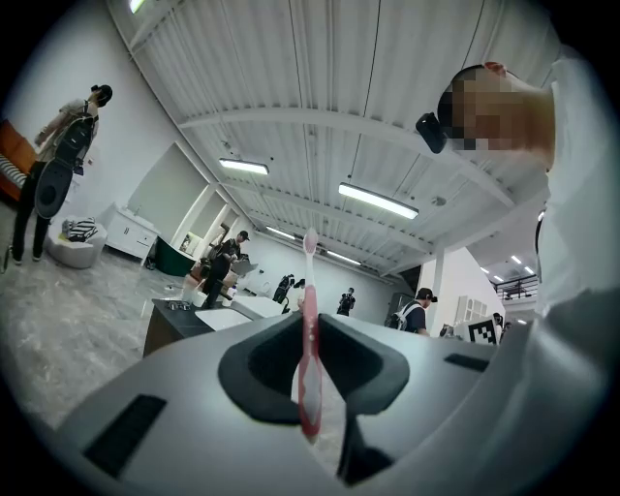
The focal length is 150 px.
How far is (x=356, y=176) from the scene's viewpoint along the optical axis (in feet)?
6.744

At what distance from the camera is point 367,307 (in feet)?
15.450

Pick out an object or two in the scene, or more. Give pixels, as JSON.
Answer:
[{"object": "pink toothbrush", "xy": [311, 290]}, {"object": "dark sink tabletop", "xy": [163, 308]}]

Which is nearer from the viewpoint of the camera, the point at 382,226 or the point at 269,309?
the point at 269,309

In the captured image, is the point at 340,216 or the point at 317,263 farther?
the point at 317,263

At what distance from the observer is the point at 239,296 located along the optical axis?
7.134ft

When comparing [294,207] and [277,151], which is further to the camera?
[294,207]

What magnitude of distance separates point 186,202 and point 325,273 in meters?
4.782

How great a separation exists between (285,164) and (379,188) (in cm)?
165.2

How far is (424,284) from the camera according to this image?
277.6 cm

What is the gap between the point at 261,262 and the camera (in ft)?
17.614

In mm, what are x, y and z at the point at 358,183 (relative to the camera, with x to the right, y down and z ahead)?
(796, -955, 2160)

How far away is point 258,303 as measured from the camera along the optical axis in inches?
93.77

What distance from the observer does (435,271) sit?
2.211m

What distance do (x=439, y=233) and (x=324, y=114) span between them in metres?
2.784

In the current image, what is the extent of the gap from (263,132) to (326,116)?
1.139 m

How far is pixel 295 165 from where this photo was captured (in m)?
2.329

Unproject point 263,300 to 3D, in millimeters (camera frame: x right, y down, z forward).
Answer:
(-925, 1185, 2818)
